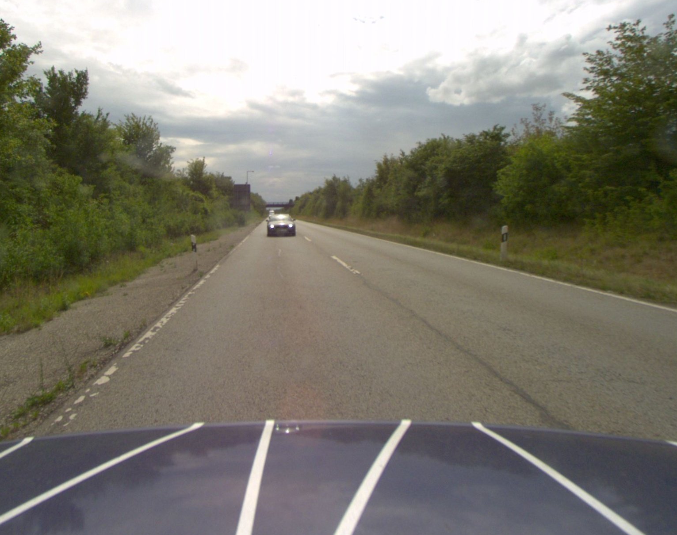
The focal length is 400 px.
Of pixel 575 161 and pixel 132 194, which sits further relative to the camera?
pixel 132 194

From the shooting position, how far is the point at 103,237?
1151 cm

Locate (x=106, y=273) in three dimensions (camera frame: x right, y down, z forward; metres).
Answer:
(-6.85, 0.21, 10.92)

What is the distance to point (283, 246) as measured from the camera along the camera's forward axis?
18.7 meters

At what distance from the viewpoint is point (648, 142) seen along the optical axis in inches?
531

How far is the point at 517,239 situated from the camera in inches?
678

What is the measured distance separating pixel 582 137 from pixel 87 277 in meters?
17.3

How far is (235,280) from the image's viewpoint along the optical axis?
32.2 feet

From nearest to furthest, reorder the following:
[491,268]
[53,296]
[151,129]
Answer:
[53,296]
[491,268]
[151,129]

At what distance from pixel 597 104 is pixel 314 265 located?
10602 mm

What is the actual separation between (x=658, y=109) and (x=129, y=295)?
56.3 ft

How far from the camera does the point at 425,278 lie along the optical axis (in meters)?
10.1

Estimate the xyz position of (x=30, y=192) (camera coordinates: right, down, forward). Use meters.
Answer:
(-9.58, -2.24, 10.90)

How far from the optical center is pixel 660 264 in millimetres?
11354

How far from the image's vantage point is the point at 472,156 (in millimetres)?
20801

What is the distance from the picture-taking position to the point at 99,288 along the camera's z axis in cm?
943

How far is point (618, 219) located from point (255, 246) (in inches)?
535

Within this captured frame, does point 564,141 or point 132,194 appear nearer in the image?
point 564,141

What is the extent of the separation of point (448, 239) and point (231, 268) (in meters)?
12.9

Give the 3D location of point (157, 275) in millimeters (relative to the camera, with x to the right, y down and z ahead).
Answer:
(-5878, 273, 12246)

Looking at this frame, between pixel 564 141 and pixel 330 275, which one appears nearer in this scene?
pixel 330 275

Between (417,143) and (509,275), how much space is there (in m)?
24.1

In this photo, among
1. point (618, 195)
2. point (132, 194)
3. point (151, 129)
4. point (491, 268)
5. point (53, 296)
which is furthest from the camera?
point (151, 129)
